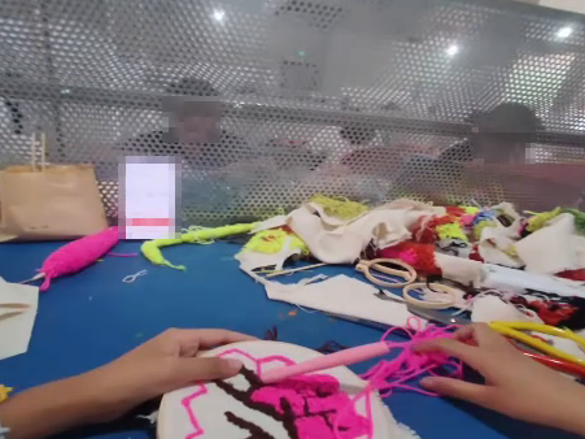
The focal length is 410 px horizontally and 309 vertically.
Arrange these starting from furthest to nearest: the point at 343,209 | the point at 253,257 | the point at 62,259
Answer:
1. the point at 343,209
2. the point at 253,257
3. the point at 62,259

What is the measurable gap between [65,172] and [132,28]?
359.3cm

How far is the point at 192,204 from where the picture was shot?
2.463ft

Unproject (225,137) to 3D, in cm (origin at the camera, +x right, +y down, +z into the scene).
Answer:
(-19.1, -30.5, 118.6)

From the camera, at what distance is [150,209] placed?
63.6 centimetres

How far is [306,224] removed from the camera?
2.122ft

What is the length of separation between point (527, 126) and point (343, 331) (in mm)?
1595

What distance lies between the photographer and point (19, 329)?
0.375 metres

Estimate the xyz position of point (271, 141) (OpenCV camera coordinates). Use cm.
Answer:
(-6.0, -29.2, 119.4)

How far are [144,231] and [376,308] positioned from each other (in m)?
0.385

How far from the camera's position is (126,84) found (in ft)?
12.842

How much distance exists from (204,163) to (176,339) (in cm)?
96.2

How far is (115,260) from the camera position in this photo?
55.8cm

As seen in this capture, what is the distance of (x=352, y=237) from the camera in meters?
0.601

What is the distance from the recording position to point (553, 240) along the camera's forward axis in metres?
0.617

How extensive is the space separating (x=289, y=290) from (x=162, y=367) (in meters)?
0.260

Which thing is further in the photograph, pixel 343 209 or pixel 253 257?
pixel 343 209

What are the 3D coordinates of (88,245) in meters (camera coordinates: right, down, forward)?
(-0.262, 0.045, 0.523)

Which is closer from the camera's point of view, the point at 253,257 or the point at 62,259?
the point at 62,259

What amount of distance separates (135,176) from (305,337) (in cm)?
42.5

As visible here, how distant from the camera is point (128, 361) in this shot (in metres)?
0.271

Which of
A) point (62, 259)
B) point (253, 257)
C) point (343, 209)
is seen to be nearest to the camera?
point (62, 259)
